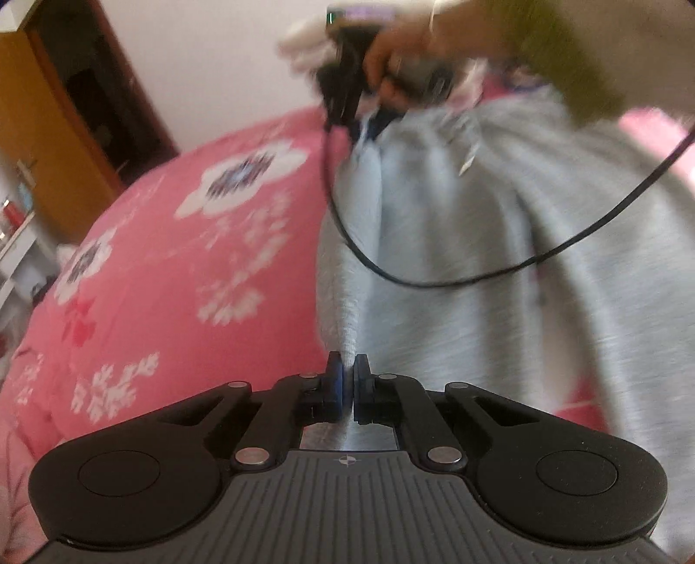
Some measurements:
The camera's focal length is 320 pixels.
Input: How far apart, point to point, are point (505, 86) and point (425, 190)?
[1] 326.9 cm [2] 158.9 cm [3] 37.5 cm [4] 77.2 cm
Output: 3
Input: How far apart, point to point, are point (125, 278) and point (288, 419)?
[1] 22.6 cm [2] 47.9 cm [3] 10.7 cm
Output: 2
Input: How far apart, point to point, are point (257, 165) and point (553, 390)?
[1] 53.4 cm [2] 29.5 cm [3] 96.6 cm [4] 175.0 cm
Output: 1
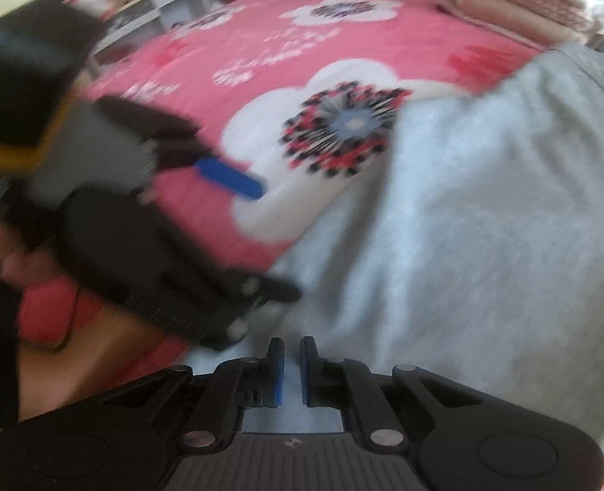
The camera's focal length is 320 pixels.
Input: How far apart, point to point, are point (362, 137) and point (423, 414)?
[1] 13.6 cm [2] 23.1 cm
Output: 2
Input: How far apart, point to point, are point (425, 390) and point (139, 204)?
[1] 7.6 cm [2] 13.0 cm [3] 4.4 cm [4] 22.3 cm
Output: 2
Input: How far apart, point to point, are point (55, 177) and point (498, 179)?
[1] 24.1 cm [2] 13.6 cm
Output: 1
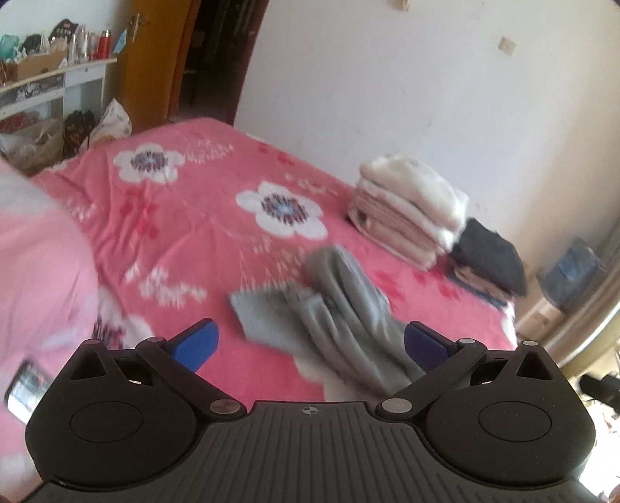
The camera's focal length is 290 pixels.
Input: How far apart, point to point, are point (493, 181) and point (142, 223)?
[1] 601.4 cm [2] 1133.1 cm [3] 319.2 cm [4] 169.4 cm
Output: 4
Input: How far apart, point to point, are point (328, 414) and point (205, 303)?
[1] 44.8 cm [2] 25.9 cm [3] 133.4 cm [4] 77.3 cm
Output: 1
Input: How far apart, point to point, are point (417, 180) and point (161, 108)?
[1] 372.9 cm [2] 83.9 cm [3] 138.0 cm [4] 226.8 cm
Output: 4
